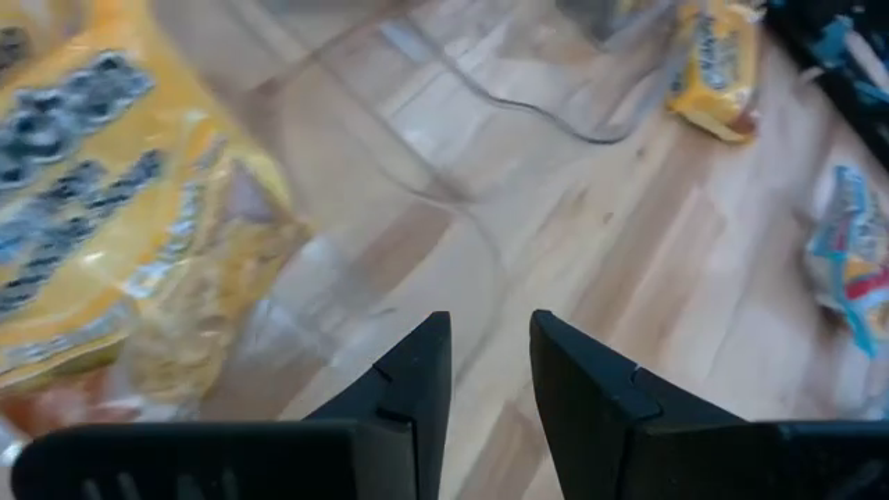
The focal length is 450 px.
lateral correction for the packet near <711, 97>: Right 21.2 centimetres.
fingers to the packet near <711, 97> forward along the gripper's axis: 30.5 centimetres.
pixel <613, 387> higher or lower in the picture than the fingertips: Lower.
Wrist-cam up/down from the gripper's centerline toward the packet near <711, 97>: Up.
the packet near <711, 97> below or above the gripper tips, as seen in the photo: Above.
